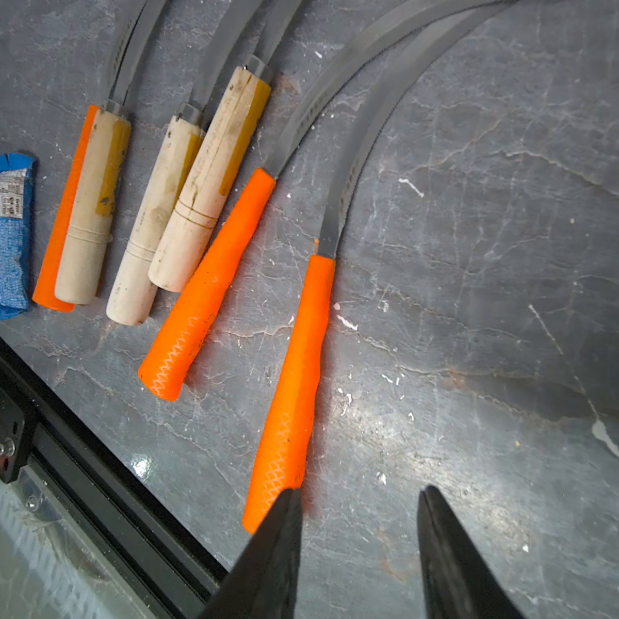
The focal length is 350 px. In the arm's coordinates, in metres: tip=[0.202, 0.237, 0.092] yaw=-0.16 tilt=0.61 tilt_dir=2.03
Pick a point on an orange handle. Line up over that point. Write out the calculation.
Orange handle: pixel (281, 458)
Where the gripper would land: (425, 422)
Error right in the picture ≈ -0.071 m
Error up in the picture ≈ -0.022 m
Picture right, in the arm's axes = (cos(yaw), sin(yaw)) = (cos(-0.16), sin(-0.16)) = (0.987, -0.159)
Picture up, in the arm's axes = (-sin(yaw), cos(yaw)) = (0.159, 0.987)
Move = error right · picture right + error up · picture up = -0.071 · (0.987, -0.159) + (-0.022) · (0.159, 0.987) = (-0.074, -0.010) m
Target = tip + move = (0.202, 0.237) + (-0.074, -0.010) = (0.128, 0.227) m
Distance to move = √((-0.074)² + (-0.010)²) = 0.075 m
Already lined up (within 0.02 m)? 0.075 ≥ 0.02, so no
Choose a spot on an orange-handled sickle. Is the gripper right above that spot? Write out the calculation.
Orange-handled sickle: pixel (44, 295)
Where the gripper would land: (425, 422)
Error right in the picture ≈ -0.276 m
Error up in the picture ≈ 0.060 m
Picture right, in the arm's axes = (cos(yaw), sin(yaw)) = (cos(-0.16), sin(-0.16)) = (0.987, -0.159)
Picture up, in the arm's axes = (-sin(yaw), cos(yaw)) = (0.159, 0.987)
Move = error right · picture right + error up · picture up = -0.276 · (0.987, -0.159) + 0.060 · (0.159, 0.987) = (-0.263, 0.103) m
Target = tip + move = (0.202, 0.237) + (-0.263, 0.103) = (-0.061, 0.340) m
Distance to move = √((-0.263)² + 0.103²) = 0.282 m
Lined up (within 0.02 m)? 0.282 ≥ 0.02, so no
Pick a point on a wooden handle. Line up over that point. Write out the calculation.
Wooden handle: pixel (133, 291)
Where the gripper would land: (425, 422)
Error right in the picture ≈ -0.182 m
Error up in the picture ≈ 0.062 m
Picture right, in the arm's axes = (cos(yaw), sin(yaw)) = (cos(-0.16), sin(-0.16)) = (0.987, -0.159)
Picture up, in the arm's axes = (-sin(yaw), cos(yaw)) = (0.159, 0.987)
Move = error right · picture right + error up · picture up = -0.182 · (0.987, -0.159) + 0.062 · (0.159, 0.987) = (-0.170, 0.090) m
Target = tip + move = (0.202, 0.237) + (-0.170, 0.090) = (0.032, 0.327) m
Distance to move = √((-0.170)² + 0.090²) = 0.192 m
Already lined up (within 0.02 m)? 0.192 ≥ 0.02, so no
